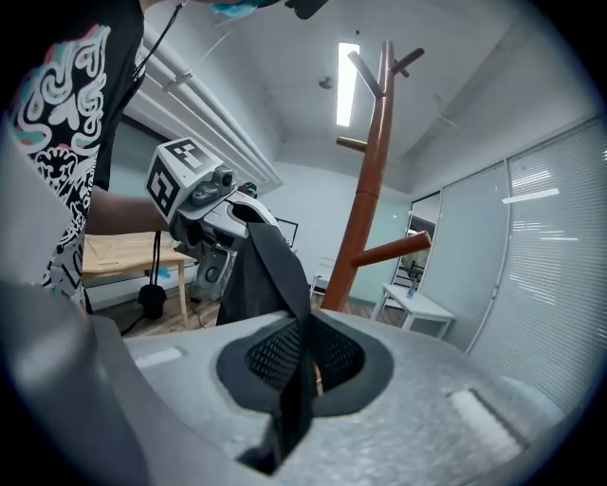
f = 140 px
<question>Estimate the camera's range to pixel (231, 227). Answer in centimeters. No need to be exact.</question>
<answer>16 cm.</answer>
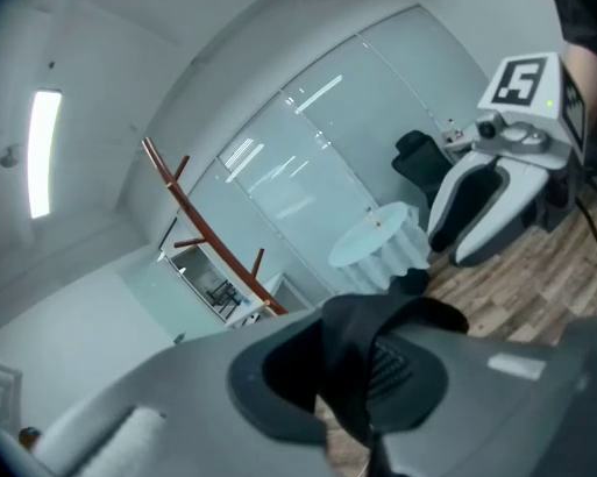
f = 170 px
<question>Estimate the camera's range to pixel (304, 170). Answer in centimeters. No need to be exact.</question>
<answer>187 cm.</answer>
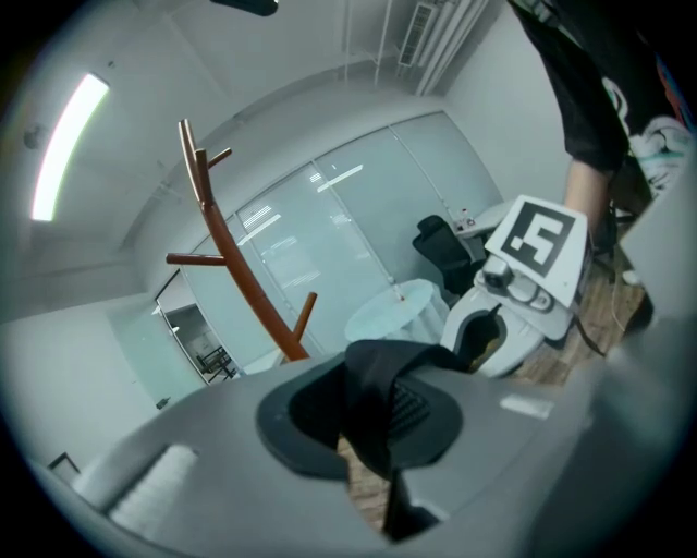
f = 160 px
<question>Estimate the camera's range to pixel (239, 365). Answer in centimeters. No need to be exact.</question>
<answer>179 cm.</answer>
